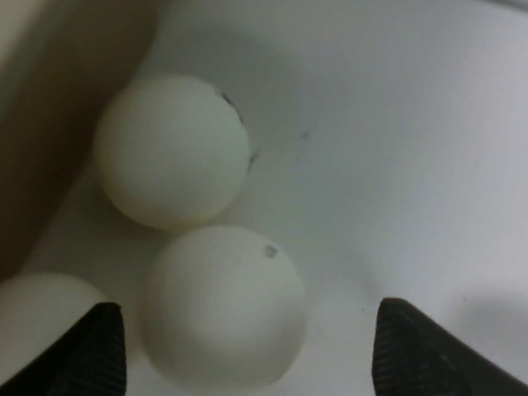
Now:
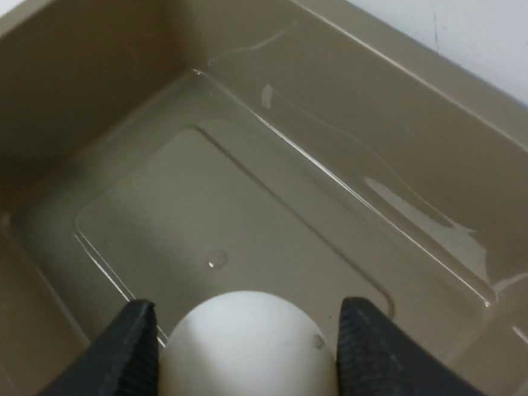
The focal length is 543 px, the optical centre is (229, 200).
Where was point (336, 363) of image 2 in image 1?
on the gripper
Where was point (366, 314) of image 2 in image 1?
on the gripper
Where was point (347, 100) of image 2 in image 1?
out of view
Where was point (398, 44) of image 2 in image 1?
out of view
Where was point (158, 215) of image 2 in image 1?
out of view
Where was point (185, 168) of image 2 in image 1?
out of view
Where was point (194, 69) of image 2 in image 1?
out of view
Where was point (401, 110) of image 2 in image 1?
out of view
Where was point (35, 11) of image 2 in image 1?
out of view
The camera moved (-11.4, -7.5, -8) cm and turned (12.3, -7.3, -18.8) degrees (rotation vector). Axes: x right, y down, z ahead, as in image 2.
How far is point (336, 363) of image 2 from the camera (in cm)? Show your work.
Match in image 1: it moves with the camera, so can't triangulate
Estimated depth ≈ 11.6 cm
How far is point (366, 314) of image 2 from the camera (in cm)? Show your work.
Match in image 1: it moves with the camera, so can't triangulate
Estimated depth ≈ 10.6 cm
